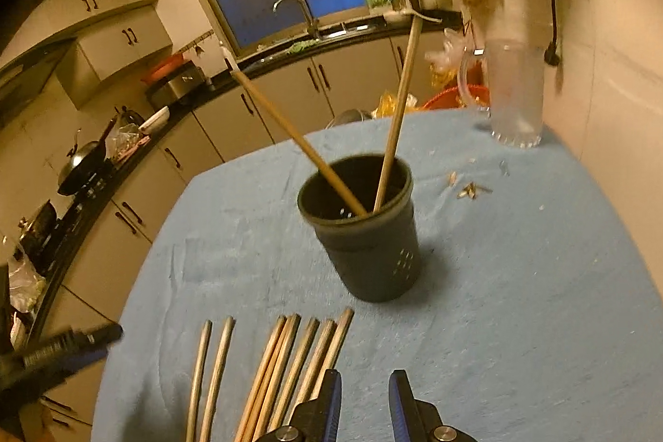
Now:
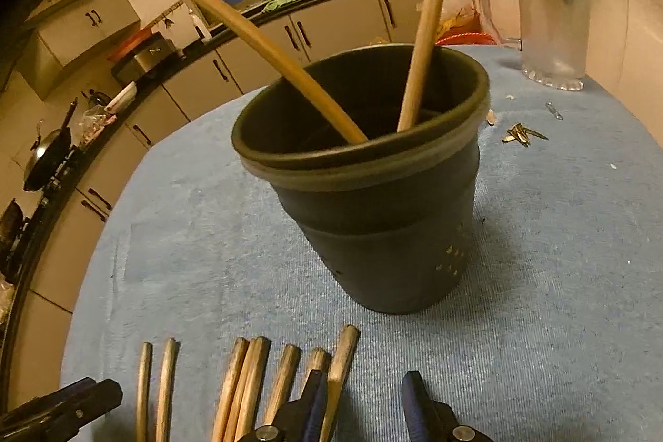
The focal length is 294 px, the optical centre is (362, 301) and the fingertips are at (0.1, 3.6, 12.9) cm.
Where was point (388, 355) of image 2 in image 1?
[369, 324]
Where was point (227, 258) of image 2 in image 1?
[272, 268]
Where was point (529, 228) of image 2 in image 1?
[463, 254]
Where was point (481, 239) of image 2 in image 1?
[430, 261]
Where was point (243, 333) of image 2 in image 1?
[283, 312]
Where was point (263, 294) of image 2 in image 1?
[297, 290]
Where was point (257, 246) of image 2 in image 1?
[294, 261]
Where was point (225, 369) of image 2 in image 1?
[268, 335]
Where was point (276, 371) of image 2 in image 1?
[303, 333]
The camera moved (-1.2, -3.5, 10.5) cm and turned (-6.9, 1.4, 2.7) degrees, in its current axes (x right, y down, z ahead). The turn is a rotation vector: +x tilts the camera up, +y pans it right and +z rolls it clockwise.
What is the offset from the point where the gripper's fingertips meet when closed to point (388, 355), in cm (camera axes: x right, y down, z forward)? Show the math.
Same point in image 1: (369, 324)
Lens distortion: small
Corrected for the turn = (369, 324) rotated by (6.9, -1.4, -2.7) degrees = (362, 288)
Shift in y = 288 − 355 = -67 px
Pixels from centre = 288 − 301 = -13 px
Depth = (focal length × move down − pixels from centre × move ahead) / shift = (294 × (-3.5) − (-13) × 10.5) / (-67) = (-1029 − (-136.5)) / (-67) = -892.5 / (-67) = 13.3 cm
Right of the camera = (x − centre x) × depth / focal length = (388 − 362) × 13.3 / 294 = 1.2 cm
Down from the camera = (y − centre y) × depth / focal length = (355 − 301) × 13.3 / 294 = 2.4 cm
Offset = (right, down, depth) − fingertips = (1.2, 2.4, 13.3) − (0.1, 3.6, 12.9) = (1.1, -1.2, 0.4) cm
If I closed now, would that point be between the fingertips? maybe
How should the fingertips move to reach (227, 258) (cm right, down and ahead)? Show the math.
Same point in image 1: (272, 268)
Lens distortion: too large to triangulate
Depth ≈ 18.7 cm
Right of the camera ≈ -9.4 cm
Down from the camera ≈ -3.0 cm
Offset = (right, down, depth) − fingertips = (-9.4, -3.0, 18.7) − (0.1, 3.6, 12.9) = (-9.5, -6.6, 5.8) cm
If I closed now, would that point be between the fingertips? no
